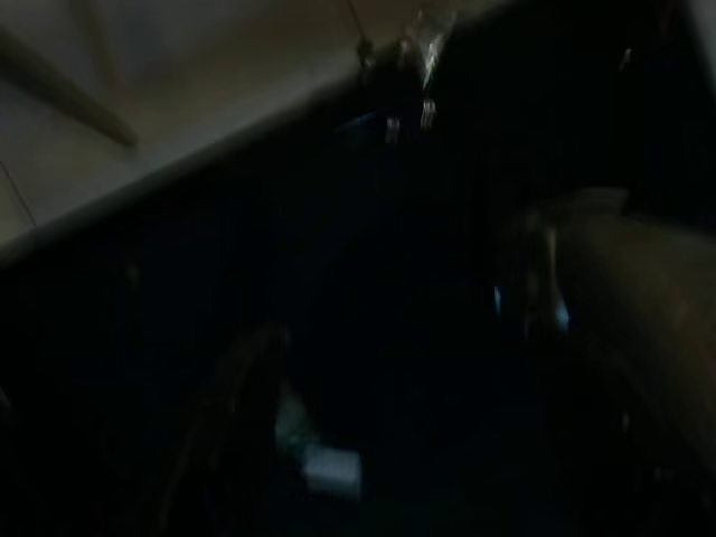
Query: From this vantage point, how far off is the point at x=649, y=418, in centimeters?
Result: ~7.2 cm
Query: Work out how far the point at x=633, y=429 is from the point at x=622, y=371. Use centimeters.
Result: ~1.2 cm
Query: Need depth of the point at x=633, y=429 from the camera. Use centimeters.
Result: ~7.3 cm
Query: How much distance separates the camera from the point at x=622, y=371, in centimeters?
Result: ~8.2 cm
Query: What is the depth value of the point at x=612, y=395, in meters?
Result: ~0.078 m
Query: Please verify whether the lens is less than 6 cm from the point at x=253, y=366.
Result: No
